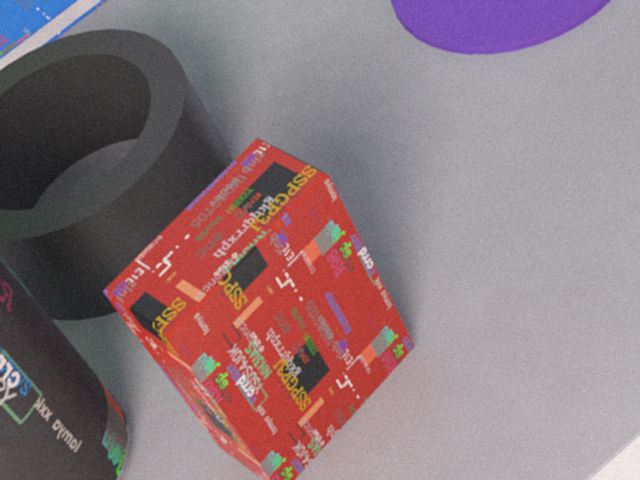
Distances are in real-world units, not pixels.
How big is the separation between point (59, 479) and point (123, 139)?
17.6 cm

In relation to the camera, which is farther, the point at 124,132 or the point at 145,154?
the point at 124,132

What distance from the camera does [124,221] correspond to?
0.492 m

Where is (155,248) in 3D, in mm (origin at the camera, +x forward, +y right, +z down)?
(405, -47, 2)

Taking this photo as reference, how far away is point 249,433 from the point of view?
422 millimetres

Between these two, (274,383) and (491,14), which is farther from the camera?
(491,14)

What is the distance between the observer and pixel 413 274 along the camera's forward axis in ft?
1.587

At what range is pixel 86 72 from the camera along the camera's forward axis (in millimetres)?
549

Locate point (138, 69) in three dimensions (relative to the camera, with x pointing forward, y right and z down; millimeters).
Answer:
(528, -67, -63)

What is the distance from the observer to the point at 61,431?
1.437 ft

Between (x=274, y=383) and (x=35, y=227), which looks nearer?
(x=274, y=383)

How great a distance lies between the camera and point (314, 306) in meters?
0.420

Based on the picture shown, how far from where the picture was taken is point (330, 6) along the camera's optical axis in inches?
23.14

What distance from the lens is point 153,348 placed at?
1.356 ft

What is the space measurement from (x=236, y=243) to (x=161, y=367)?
55 mm

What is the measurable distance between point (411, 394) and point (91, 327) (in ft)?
0.430

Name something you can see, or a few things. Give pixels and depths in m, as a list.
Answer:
- box (265, 311): 0.406 m
